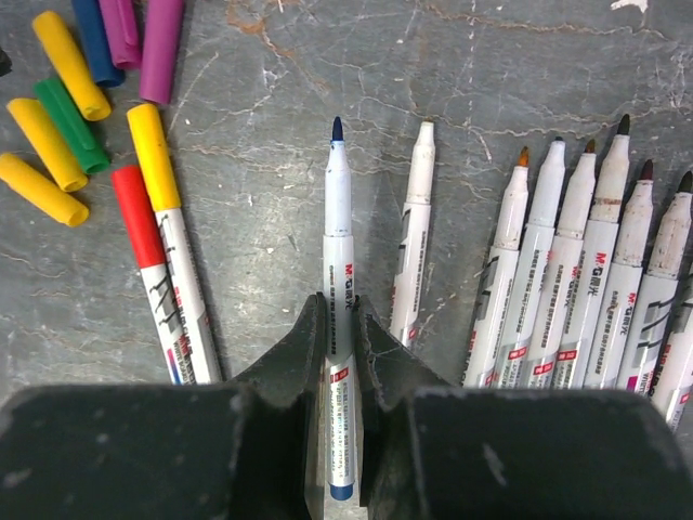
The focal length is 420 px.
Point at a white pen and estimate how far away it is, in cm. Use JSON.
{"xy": [499, 271], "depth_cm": 15.0}
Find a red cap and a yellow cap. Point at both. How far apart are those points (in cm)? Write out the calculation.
Red cap: pixel (128, 183), depth: about 17.1 cm
Yellow cap: pixel (51, 31), depth: about 16.6 cm
Gap across the image: about 6.6 cm
Depth gap = 17.1 - 16.6 = 0.5 cm
Total distance = sqrt(gap across the image^2 + depth gap^2) = sqrt(6.6^2 + 0.5^2) = 6.6 cm
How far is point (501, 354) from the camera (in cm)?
15.5
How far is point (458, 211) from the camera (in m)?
0.158
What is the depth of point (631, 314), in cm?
14.4
